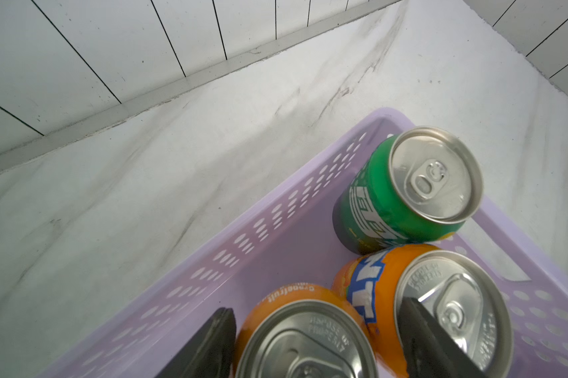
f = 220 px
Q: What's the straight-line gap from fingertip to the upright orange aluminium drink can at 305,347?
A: 1.4cm, roughly.
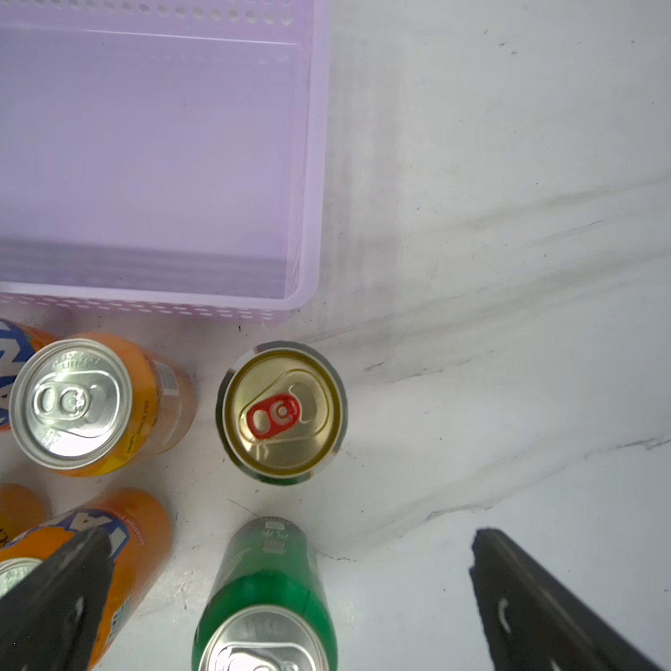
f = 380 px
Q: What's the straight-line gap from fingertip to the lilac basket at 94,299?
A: 18.8cm, roughly.
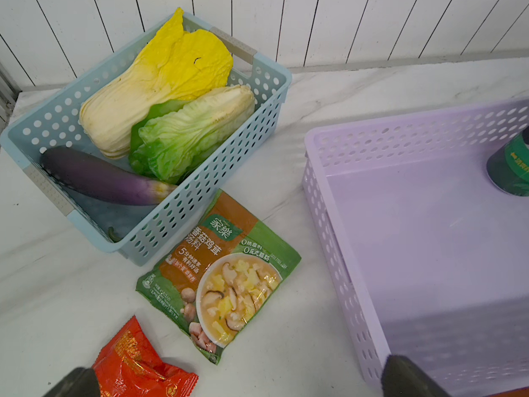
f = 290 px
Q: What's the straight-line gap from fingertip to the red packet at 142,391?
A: 21.5cm, roughly.
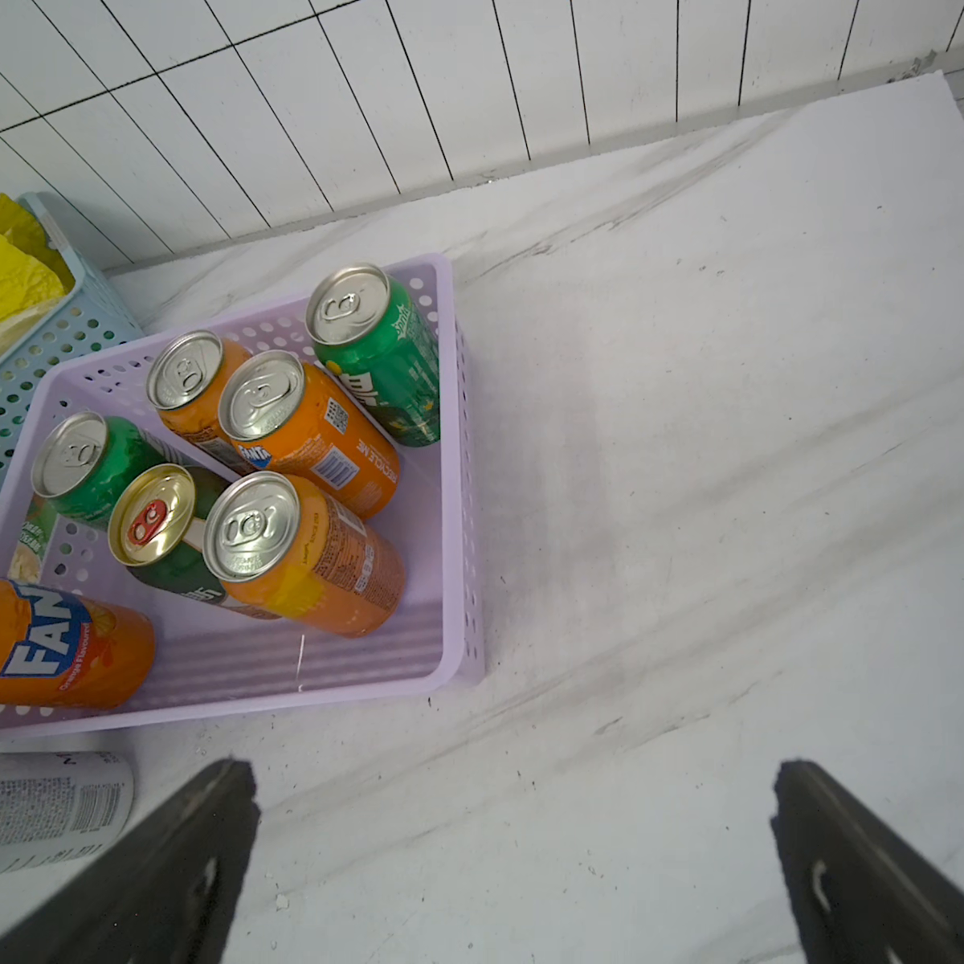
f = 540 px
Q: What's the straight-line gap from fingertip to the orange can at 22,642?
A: 34.5cm, roughly.
